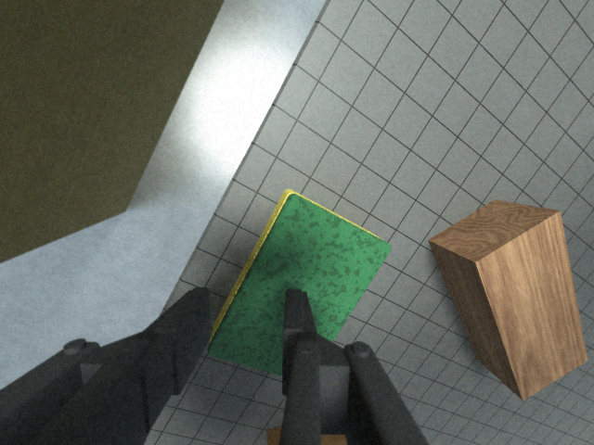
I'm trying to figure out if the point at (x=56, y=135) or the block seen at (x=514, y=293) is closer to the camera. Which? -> the block seen at (x=514, y=293)
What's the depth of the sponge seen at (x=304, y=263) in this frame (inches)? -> 4.7 inches
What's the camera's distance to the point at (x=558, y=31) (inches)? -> 5.4 inches
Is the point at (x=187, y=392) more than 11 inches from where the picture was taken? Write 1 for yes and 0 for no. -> 0
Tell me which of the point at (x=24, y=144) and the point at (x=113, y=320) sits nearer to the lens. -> the point at (x=24, y=144)
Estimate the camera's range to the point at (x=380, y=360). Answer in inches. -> 7.0 inches
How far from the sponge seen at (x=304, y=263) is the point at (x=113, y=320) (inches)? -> 48.5 inches
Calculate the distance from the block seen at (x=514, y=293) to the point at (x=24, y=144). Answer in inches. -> 24.8 inches
